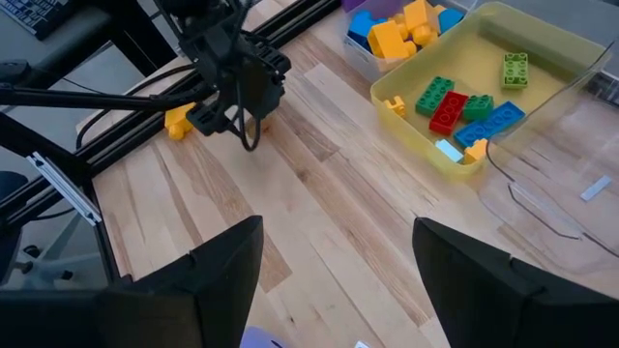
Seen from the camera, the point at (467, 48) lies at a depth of 519mm.
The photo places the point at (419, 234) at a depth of 102mm.
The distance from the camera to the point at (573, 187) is 394mm.
